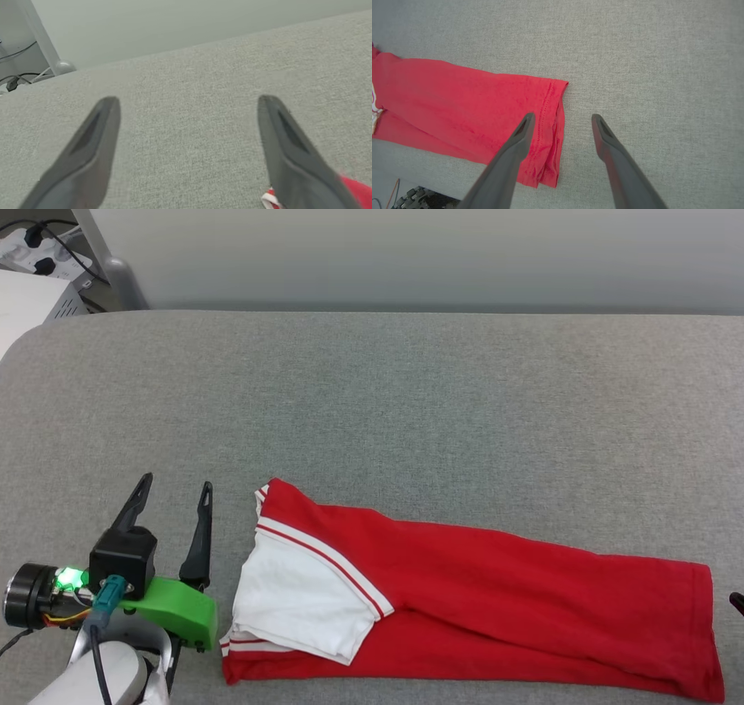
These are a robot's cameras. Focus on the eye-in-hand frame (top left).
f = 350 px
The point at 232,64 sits thirty-eight centimetres from the camera.
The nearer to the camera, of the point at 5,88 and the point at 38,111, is the point at 38,111.
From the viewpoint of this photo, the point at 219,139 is twenty-nine centimetres away.
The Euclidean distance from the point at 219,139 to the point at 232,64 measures twelve centimetres.
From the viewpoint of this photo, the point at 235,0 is sixty-four centimetres away.
